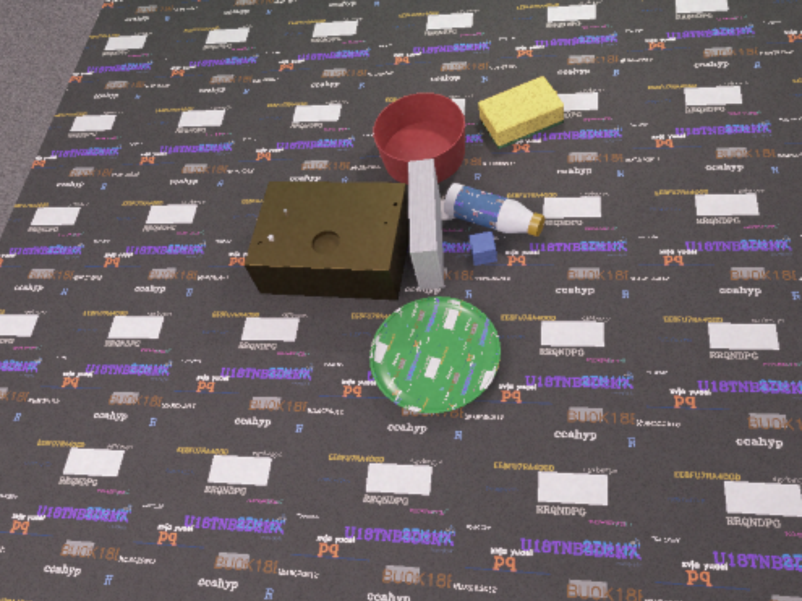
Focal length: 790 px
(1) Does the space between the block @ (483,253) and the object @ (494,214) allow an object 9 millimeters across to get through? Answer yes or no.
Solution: yes
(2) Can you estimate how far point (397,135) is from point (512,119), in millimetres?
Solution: 182 millimeters
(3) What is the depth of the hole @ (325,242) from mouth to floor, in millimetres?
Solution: 8 millimeters
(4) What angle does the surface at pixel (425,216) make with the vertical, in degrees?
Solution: 90°
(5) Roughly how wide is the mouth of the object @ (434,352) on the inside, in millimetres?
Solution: 163 millimeters
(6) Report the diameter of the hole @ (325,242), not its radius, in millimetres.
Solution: 39 millimeters
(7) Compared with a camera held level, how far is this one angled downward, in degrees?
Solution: 57°
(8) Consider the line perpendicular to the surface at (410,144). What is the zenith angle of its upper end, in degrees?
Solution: 0°
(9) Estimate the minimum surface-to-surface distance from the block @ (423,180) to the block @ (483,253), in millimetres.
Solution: 40 millimeters
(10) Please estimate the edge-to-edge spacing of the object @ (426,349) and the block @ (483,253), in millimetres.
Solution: 65 millimeters
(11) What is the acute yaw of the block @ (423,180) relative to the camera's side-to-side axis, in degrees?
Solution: 90°
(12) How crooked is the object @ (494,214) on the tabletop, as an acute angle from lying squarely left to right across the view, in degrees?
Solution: 28°
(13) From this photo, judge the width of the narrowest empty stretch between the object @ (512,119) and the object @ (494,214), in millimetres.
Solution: 104 millimeters
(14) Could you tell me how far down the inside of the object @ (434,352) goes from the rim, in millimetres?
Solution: 11 millimeters
